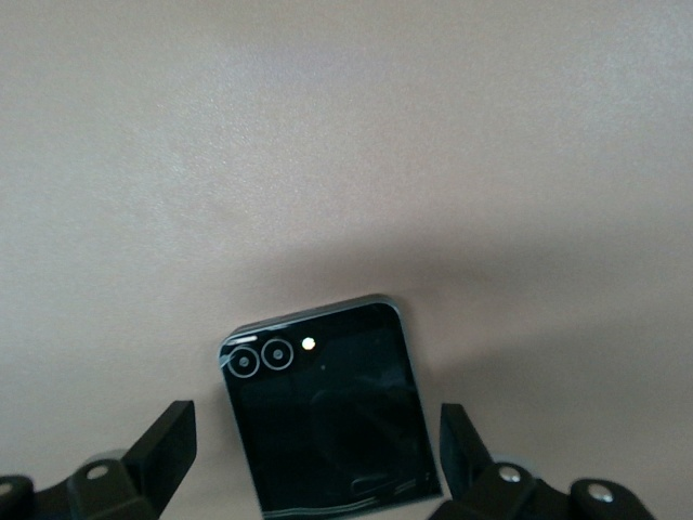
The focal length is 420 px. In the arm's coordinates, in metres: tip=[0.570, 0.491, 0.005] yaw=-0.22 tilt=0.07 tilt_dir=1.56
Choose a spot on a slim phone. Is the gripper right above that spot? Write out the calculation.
Slim phone: pixel (321, 385)
Where the gripper would land: (322, 411)
Gap right in the picture ~ 0.000 m
Gap up in the picture ~ 0.011 m
Picture right, in the arm's axes = (cos(yaw), sin(yaw)) = (cos(-0.22), sin(-0.22)) = (0.976, -0.218)
Picture up, in the arm's axes = (-sin(yaw), cos(yaw)) = (0.218, 0.976)
Move = gap right * picture right + gap up * picture up = 0.000 * (0.976, -0.218) + 0.011 * (0.218, 0.976) = (0.002, 0.011) m
Goal = tip + move = (0.570, 0.491) + (0.002, 0.011) = (0.572, 0.502) m
Distance to move = sqrt(0.002**2 + 0.011**2) = 0.011 m
Lined up (within 0.02 m)? 0.011 < 0.02, so yes
